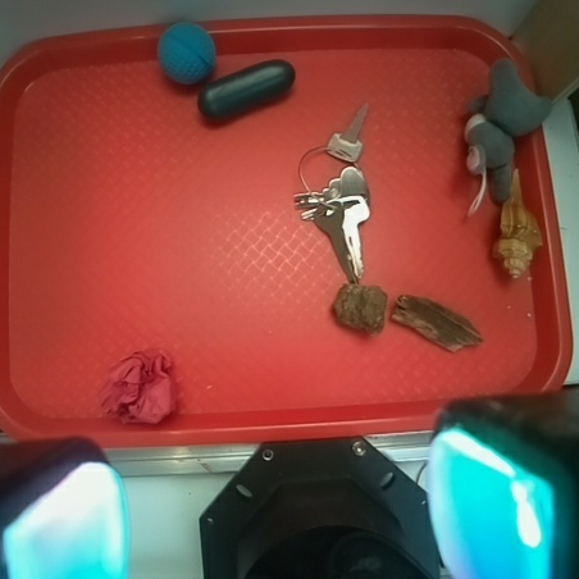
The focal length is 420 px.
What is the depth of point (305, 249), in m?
0.307
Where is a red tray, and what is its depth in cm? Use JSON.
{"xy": [124, 232], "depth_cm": 30.7}
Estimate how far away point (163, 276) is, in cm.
30.4
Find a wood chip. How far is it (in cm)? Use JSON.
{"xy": [436, 323], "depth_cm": 28.7}
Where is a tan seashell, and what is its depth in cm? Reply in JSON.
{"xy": [519, 232], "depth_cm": 28.1}
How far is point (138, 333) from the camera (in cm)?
30.0
